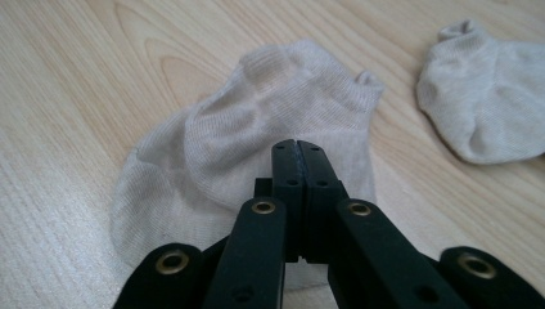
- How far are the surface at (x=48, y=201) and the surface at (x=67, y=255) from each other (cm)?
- 2.1 centimetres.
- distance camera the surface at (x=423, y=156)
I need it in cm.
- 13.2 centimetres.
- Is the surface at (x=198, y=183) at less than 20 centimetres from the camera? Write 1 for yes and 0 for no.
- 1
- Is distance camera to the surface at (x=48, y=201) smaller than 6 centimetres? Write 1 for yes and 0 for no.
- 0
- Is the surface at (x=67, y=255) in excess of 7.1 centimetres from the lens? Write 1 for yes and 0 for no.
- 1
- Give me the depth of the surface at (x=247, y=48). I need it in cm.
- 14.8 centimetres.
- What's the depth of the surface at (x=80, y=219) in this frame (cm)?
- 9.7 centimetres.
